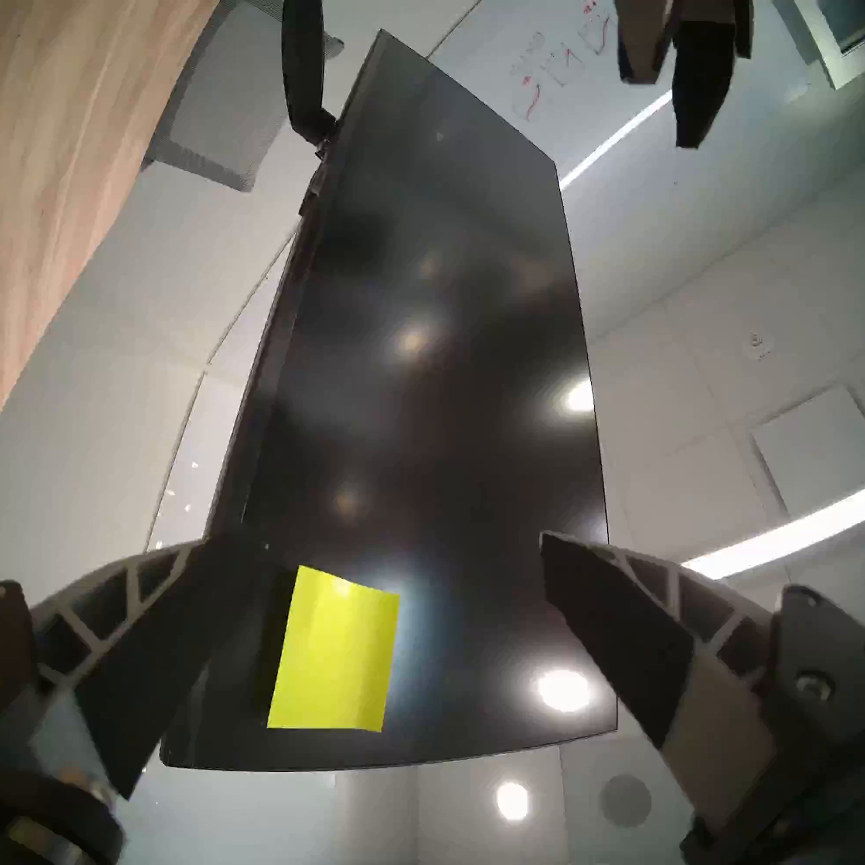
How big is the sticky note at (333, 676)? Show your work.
True size ≈ 7.6 cm
Edge pixels: (323, 729), (352, 582)
Size in pixels = √((352 − 323)² + (729 − 582)²) = 150 px
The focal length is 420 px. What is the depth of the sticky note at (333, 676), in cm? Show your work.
Depth = focal length × true size ÷ size in pixels = 420 × 7.6 ÷ 150 = 21.3 cm
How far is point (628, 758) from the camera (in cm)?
155.2
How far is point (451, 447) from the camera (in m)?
0.33
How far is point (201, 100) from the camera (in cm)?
84.4
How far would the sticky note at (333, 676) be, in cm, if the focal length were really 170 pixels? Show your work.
Depth = focal length × true size ÷ size in pixels = 170 × 7.6 ÷ 150 = 8.6 cm
